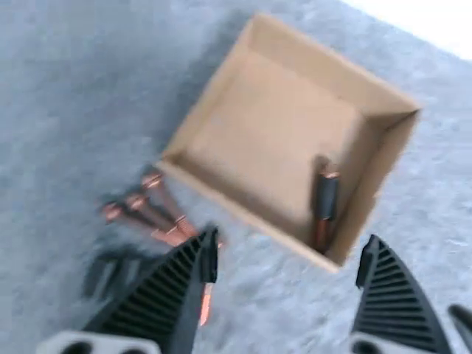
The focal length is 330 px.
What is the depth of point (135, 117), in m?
0.30
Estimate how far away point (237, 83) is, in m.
0.31
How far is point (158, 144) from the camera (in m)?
0.29
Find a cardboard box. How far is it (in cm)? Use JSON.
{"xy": [285, 102], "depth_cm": 30.7}
